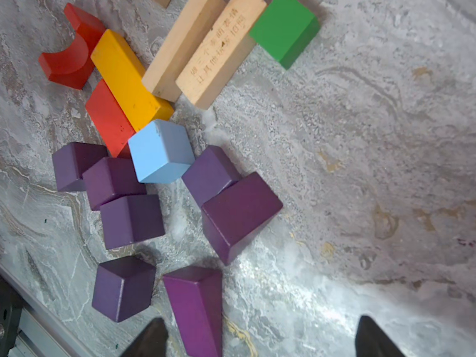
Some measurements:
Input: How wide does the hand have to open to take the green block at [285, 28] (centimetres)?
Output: Approximately 3.2 cm.
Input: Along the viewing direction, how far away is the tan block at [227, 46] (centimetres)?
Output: I'd estimate 17.9 cm.
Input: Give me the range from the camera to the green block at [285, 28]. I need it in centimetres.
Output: I'd estimate 16.2 cm.
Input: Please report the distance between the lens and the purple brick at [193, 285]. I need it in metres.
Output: It's 0.171 m away.
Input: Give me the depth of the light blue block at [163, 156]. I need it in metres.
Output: 0.179 m.
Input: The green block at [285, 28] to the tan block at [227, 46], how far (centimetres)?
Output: About 3.9 cm.
